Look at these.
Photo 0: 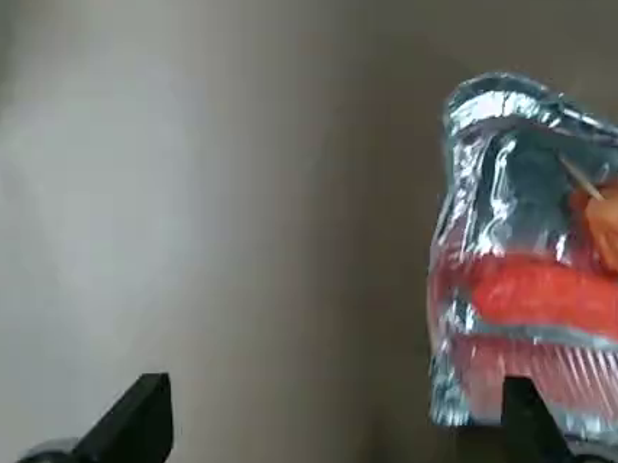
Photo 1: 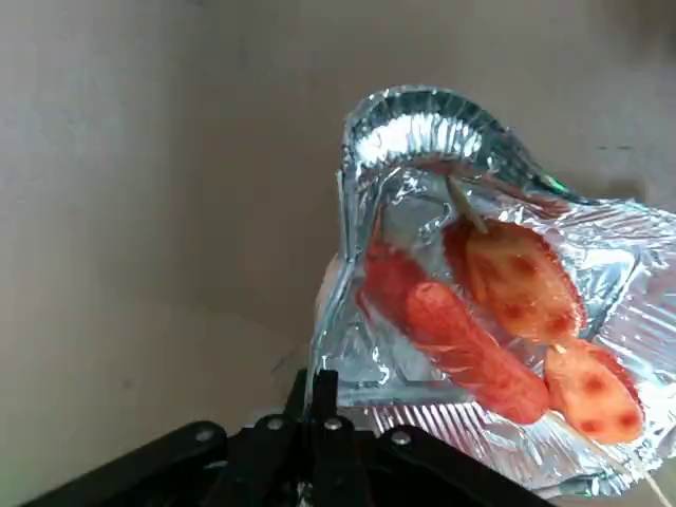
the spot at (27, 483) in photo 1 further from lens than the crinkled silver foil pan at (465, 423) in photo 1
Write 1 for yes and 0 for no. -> 1
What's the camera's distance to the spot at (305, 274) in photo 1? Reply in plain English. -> Maybe 205 mm.
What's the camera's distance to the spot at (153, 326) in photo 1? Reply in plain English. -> It's roughly 209 mm from the lens.
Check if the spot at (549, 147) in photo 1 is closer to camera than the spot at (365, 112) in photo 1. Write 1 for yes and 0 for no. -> 0
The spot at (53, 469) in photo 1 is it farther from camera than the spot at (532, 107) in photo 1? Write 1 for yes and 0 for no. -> 1
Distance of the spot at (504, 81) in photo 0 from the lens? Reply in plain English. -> The spot at (504, 81) in photo 0 sits about 230 mm away.
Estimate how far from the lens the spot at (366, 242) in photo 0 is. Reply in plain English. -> Its depth is about 282 mm.
